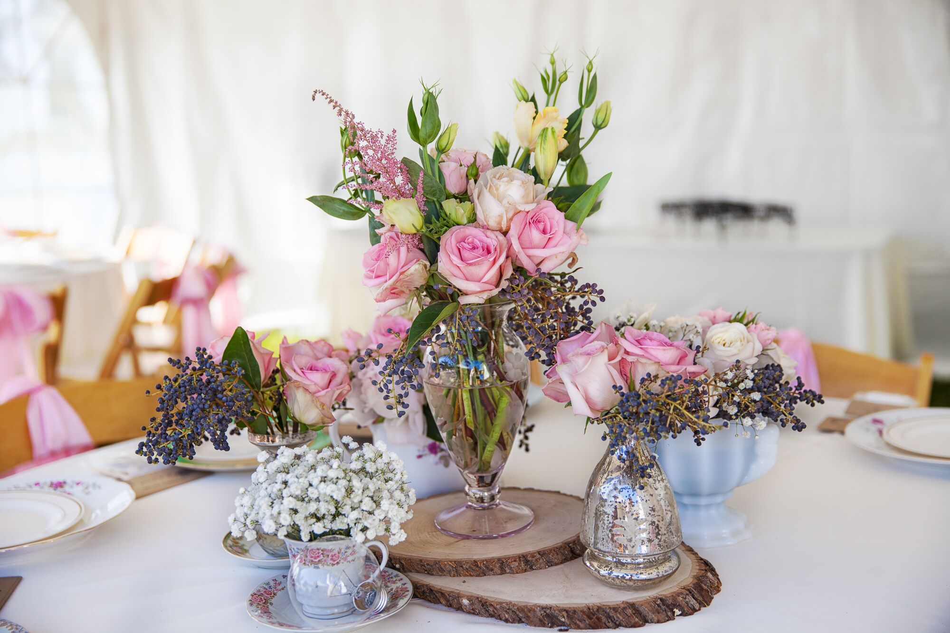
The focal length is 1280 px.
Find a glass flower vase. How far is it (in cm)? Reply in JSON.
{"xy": [479, 414], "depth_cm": 122.7}
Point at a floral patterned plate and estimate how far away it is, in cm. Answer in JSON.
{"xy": [289, 618], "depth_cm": 111.1}
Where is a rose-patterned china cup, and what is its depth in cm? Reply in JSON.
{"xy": [335, 577], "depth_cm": 110.1}
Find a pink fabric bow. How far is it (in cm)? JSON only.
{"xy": [194, 307], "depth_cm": 326.4}
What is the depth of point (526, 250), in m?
1.129
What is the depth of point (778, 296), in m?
3.499
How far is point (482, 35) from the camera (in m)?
4.428
